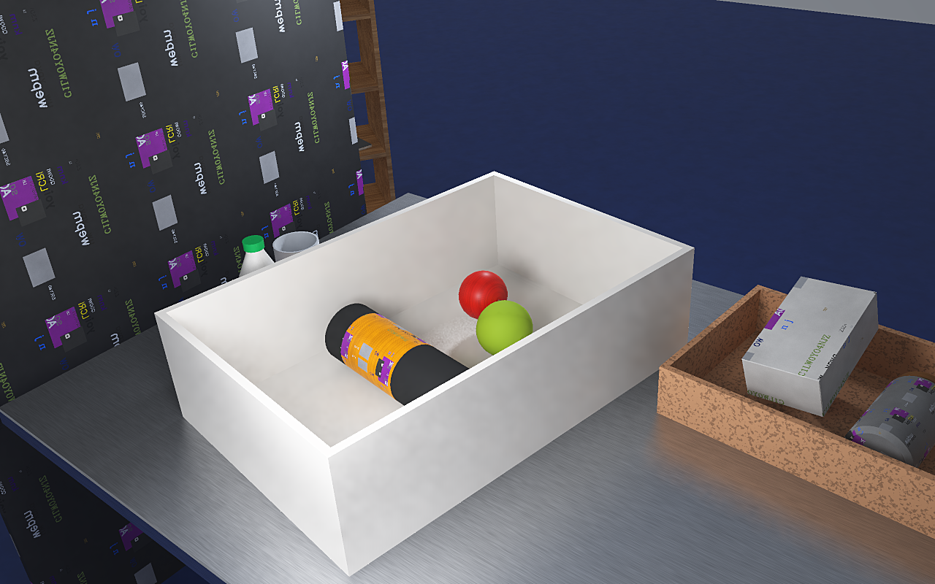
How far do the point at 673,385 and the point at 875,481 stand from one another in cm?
26.0

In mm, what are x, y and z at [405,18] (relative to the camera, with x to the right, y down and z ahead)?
(-388, -1698, 5678)

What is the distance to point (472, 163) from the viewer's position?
3.62 meters

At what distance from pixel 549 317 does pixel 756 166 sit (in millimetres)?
2293

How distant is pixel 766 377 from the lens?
44.32 inches

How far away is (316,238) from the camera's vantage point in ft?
4.98

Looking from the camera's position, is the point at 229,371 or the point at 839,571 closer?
the point at 839,571

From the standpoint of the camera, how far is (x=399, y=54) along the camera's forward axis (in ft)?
16.43

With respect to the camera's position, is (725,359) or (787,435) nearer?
(787,435)

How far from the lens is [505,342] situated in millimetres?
1290

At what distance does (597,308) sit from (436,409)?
262mm

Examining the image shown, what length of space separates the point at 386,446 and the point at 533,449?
10.00 inches

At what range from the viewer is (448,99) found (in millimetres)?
4310

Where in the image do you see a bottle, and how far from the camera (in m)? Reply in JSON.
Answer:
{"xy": [388, 354], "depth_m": 1.222}

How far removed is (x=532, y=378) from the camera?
1100 millimetres

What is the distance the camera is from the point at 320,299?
1.34m

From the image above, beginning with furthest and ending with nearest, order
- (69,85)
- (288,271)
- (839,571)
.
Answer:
(69,85), (288,271), (839,571)

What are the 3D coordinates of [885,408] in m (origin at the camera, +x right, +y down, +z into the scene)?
(0.487, 0.136, 1.066)
